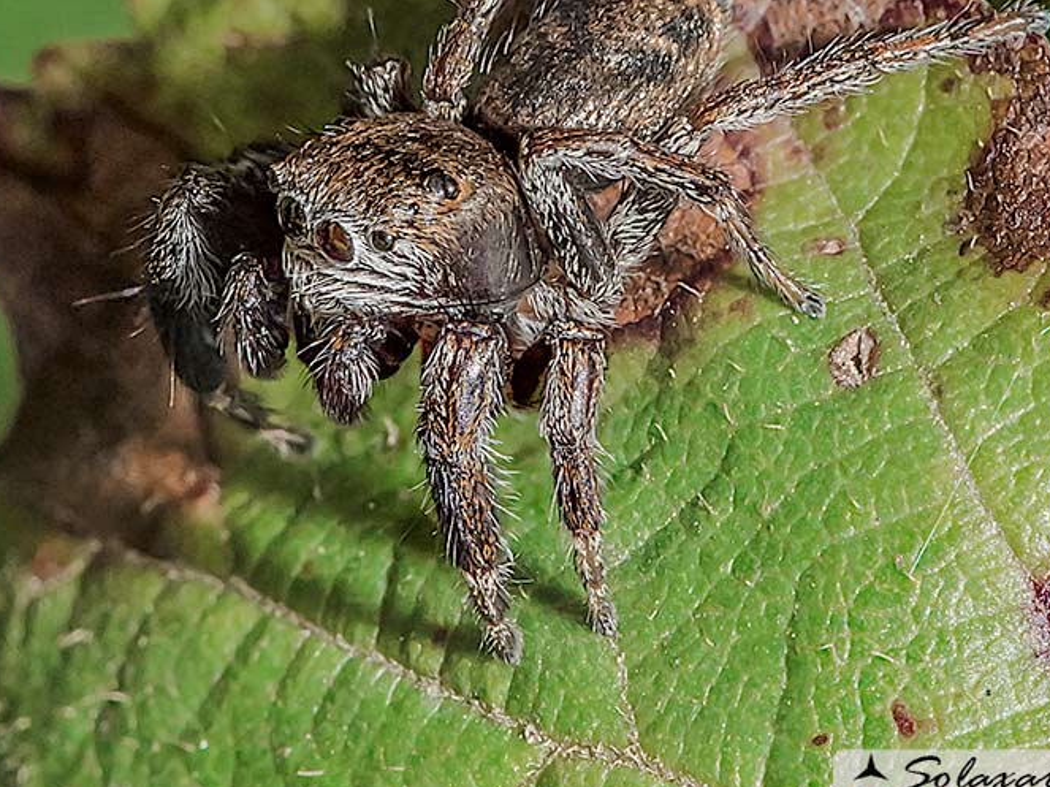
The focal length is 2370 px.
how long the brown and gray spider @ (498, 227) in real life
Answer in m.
About 0.010m.
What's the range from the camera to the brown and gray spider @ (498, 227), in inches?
About 1.0in.
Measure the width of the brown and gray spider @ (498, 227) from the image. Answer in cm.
About 0.7cm.
